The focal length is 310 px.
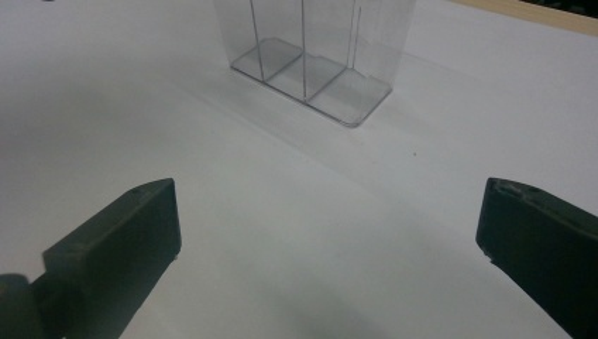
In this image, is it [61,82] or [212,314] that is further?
[61,82]

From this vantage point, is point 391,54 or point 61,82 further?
point 61,82

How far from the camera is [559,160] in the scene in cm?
18.7

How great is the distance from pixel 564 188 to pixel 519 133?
4.5 cm

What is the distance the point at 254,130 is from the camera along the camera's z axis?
0.701 feet

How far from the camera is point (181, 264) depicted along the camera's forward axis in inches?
6.15

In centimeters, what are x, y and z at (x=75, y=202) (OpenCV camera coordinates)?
(-13.4, 2.0, 18.3)

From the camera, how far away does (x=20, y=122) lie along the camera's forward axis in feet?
0.754

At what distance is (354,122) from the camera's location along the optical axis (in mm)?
208

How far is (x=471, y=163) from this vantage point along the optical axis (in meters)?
0.189

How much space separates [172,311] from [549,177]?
0.220 meters

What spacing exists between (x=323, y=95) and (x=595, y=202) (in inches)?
6.57

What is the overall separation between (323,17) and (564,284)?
0.497 feet

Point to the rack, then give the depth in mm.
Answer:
(318, 48), 182 mm

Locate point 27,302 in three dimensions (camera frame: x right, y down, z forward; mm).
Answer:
(-39, 19, 44)

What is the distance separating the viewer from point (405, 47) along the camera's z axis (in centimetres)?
27.0

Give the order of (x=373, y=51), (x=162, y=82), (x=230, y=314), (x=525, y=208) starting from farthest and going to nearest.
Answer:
(x=162, y=82) → (x=373, y=51) → (x=230, y=314) → (x=525, y=208)

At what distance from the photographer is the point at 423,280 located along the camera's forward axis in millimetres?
147
